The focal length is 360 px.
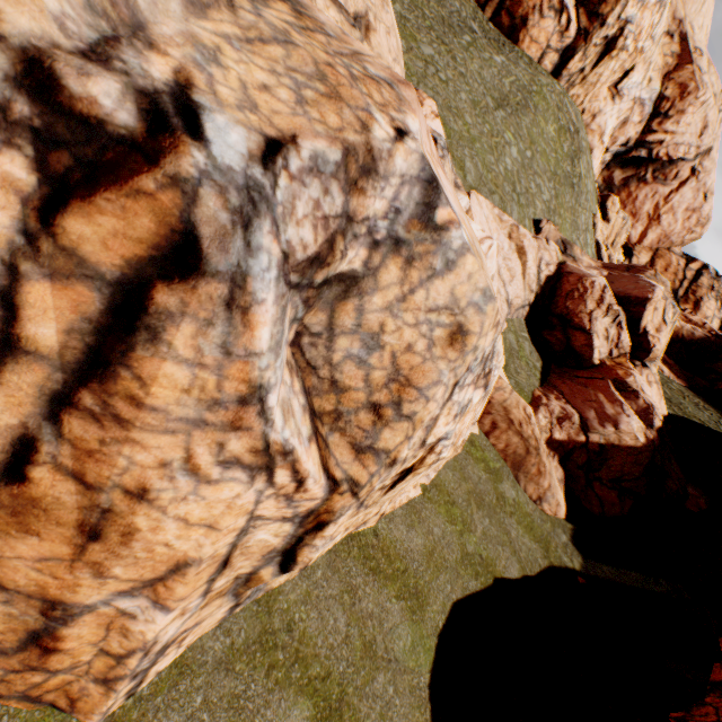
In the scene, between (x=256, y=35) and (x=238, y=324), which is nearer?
(x=238, y=324)

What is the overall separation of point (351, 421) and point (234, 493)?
191 centimetres

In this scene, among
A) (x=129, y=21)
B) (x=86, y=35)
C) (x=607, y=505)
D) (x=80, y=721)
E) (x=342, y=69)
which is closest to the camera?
(x=86, y=35)

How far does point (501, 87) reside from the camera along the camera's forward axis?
2761 cm

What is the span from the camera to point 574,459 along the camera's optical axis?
17188 millimetres

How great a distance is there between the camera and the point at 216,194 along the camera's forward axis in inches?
129

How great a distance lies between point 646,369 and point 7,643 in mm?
30864

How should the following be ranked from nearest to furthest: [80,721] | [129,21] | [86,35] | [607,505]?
[86,35]
[129,21]
[80,721]
[607,505]

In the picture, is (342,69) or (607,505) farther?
(607,505)

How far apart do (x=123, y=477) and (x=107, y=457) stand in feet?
0.96

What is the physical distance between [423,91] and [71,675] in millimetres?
26219

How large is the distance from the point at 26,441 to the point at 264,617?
6.12 m

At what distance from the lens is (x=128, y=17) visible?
3.26 m

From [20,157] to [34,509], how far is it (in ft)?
11.5

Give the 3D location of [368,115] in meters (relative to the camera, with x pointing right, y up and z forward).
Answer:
(0.09, 3.06, 4.50)

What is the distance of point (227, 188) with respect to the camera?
10.9 feet

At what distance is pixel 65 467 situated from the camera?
151 inches

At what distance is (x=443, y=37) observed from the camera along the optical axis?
24938 millimetres

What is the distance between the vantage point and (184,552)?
189 inches

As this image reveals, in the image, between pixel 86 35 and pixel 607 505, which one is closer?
pixel 86 35

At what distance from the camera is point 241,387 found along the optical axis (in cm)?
388

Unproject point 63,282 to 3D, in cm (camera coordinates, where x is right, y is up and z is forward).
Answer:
(-269, 71, 327)

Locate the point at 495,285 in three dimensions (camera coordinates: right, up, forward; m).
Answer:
(7.26, 4.04, 19.44)
